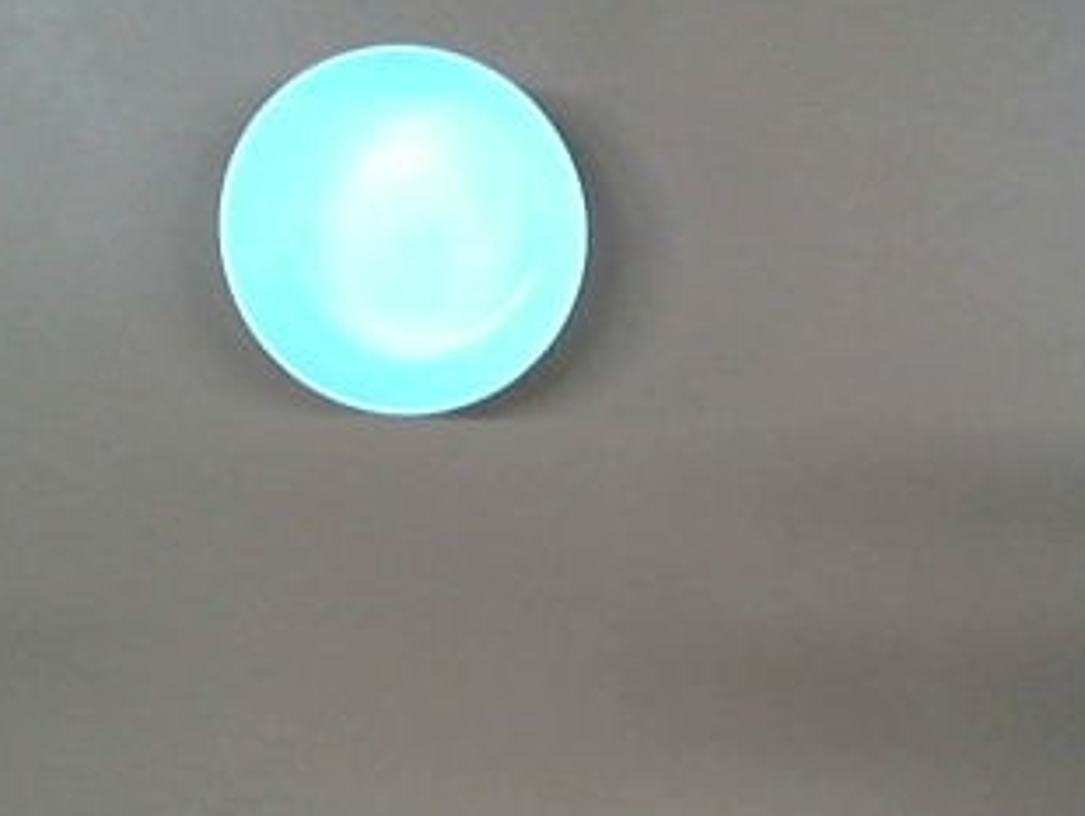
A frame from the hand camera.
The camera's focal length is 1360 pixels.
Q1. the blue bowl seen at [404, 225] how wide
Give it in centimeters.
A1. about 12.2 centimeters

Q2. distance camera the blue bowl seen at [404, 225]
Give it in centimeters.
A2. about 47.3 centimeters

